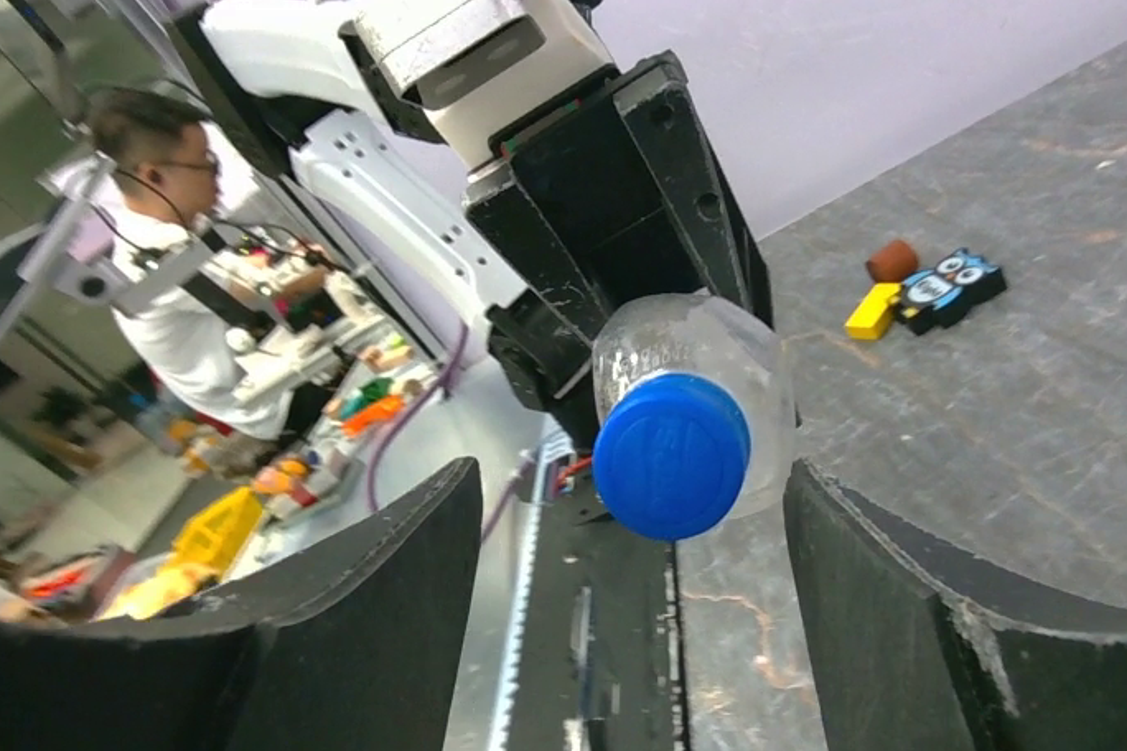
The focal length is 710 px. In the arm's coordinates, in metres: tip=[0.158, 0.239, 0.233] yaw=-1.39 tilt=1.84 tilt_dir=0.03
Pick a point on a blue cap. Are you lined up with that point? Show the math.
Blue cap: pixel (671, 458)
Spot straight below the gripper: below the image
Gap right in the image ≈ 0.012 m
Gap up in the image ≈ -0.011 m (measured parallel to the ground, though from here the point appears above the landing spot)
Image right, in the arm's axes = (cos(yaw), sin(yaw)) = (cos(-1.39), sin(-1.39)) = (0.180, -0.984)
Image up, in the arm's axes = (-sin(yaw), cos(yaw)) = (0.984, 0.180)
Move = gap right × image right + gap up × image up = 0.012 × (0.180, -0.984) + (-0.011) × (0.984, 0.180) = (-0.009, -0.014) m
Goal = tip + move = (0.158, 0.239) + (-0.009, -0.014) = (0.149, 0.225) m
Length of the move = √((-0.009)² + (-0.014)²) = 0.017 m
Lined up (within 0.02 m)? 0.017 < 0.02, so yes
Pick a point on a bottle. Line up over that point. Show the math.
Bottle: pixel (694, 392)
Spot straight below the gripper: below the image
Gap right in the image ≈ 0.021 m
Gap up in the image ≈ -0.003 m
Image right, in the arm's axes = (cos(yaw), sin(yaw)) = (cos(-1.39), sin(-1.39)) = (0.180, -0.984)
Image up, in the arm's axes = (-sin(yaw), cos(yaw)) = (0.984, 0.180)
Move = gap right × image right + gap up × image up = 0.021 × (0.180, -0.984) + (-0.003) × (0.984, 0.180) = (0.001, -0.021) m
Goal = tip + move = (0.158, 0.239) + (0.001, -0.021) = (0.159, 0.218) m
Length of the move = √(0.001² + (-0.021)²) = 0.021 m
Lined up already (within 0.02 m)? 0.021 ≥ 0.02, so no
